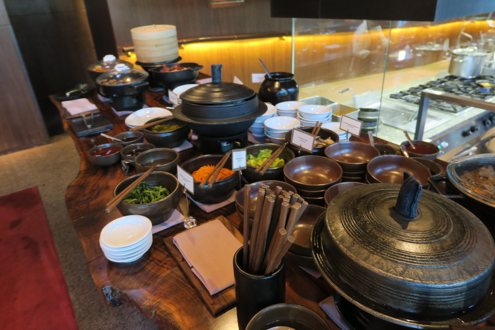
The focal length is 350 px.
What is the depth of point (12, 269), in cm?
149.4
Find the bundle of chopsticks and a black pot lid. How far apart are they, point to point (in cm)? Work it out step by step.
Bundle of chopsticks: at (269, 227), depth ≈ 59.8 cm
Black pot lid: at (217, 90), depth ≈ 109.6 cm
Gap in the image plane ≈ 36.5 cm
Depth gap = 109.6 − 59.8 = 49.8 cm
Distance = √(gap in the image plane² + depth gap²) = √(36.5² + 49.8²) = 61.7 cm
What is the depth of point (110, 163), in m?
1.20
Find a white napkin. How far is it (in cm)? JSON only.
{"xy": [209, 254], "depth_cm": 80.4}
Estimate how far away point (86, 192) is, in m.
1.08
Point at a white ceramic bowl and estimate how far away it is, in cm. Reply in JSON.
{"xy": [125, 231], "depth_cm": 84.1}
